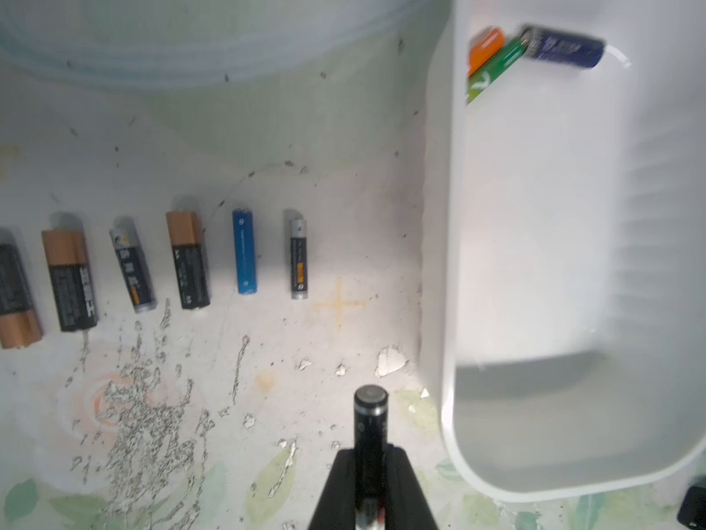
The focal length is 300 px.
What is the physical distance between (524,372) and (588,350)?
0.051 m

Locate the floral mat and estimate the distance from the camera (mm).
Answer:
(345, 183), 175 mm

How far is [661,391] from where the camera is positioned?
0.160 meters

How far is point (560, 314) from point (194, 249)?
22.8cm

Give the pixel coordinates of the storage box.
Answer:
[442,275]

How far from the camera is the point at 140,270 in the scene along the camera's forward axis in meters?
0.164

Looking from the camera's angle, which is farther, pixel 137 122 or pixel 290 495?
pixel 290 495

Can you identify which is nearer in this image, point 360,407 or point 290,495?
point 360,407

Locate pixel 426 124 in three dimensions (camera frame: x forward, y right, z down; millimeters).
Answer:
(174, 43, -76)

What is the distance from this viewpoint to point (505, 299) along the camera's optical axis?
0.609ft

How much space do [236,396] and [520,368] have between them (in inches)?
7.30

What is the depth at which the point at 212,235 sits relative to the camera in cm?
17.2

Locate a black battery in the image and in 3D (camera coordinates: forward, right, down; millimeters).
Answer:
(369,422), at (85, 5, 43)

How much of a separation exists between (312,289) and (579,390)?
7.58 inches

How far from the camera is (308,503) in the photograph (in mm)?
195

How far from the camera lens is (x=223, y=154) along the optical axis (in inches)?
6.61

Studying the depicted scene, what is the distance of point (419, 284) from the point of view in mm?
184

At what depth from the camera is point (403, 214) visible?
17.9 cm

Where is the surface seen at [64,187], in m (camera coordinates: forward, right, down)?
(0.164, -0.147, -0.037)
